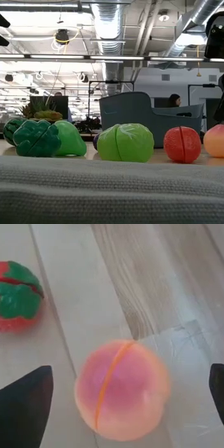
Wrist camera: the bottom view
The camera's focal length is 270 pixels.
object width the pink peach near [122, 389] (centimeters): 5
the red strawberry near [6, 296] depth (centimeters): 15
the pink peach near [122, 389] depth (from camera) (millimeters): 127
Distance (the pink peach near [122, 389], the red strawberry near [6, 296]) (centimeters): 9
